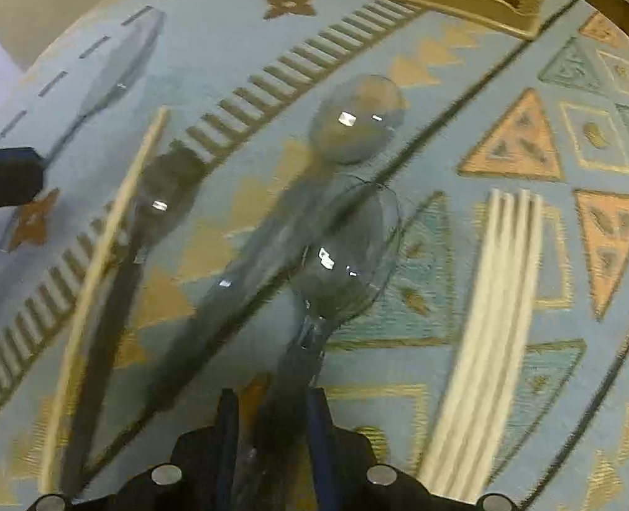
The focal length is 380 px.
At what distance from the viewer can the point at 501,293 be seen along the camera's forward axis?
0.444ft

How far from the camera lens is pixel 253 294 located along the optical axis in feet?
0.472

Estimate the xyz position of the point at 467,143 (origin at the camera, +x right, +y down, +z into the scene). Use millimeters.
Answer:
(72, -54, 164)

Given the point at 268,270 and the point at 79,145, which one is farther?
the point at 79,145

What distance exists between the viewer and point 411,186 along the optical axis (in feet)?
0.514

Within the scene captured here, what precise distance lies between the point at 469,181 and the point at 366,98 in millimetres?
64

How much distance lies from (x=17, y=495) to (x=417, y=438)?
18.8 centimetres

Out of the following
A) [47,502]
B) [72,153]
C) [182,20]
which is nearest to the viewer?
[47,502]

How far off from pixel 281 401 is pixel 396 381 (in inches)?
1.66

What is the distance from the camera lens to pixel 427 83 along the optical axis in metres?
0.179

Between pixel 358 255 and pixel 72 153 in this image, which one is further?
pixel 72 153

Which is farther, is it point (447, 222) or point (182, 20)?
point (182, 20)

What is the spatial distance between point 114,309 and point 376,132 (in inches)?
5.50

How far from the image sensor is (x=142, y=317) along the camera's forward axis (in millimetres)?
143

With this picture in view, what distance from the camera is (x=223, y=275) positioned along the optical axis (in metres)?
0.147

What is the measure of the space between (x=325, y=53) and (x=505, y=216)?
0.126 metres

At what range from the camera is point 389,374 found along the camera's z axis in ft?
0.426

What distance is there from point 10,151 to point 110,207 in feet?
0.194

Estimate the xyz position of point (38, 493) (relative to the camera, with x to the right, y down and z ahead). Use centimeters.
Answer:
(-12.7, 10.6, 11.5)

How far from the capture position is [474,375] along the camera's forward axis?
0.125 meters

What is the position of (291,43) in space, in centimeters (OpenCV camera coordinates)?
(-1.0, -12.4, 19.7)

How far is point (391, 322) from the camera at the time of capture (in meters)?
0.137

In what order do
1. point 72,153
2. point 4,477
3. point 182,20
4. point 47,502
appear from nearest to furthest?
point 47,502 < point 4,477 < point 72,153 < point 182,20
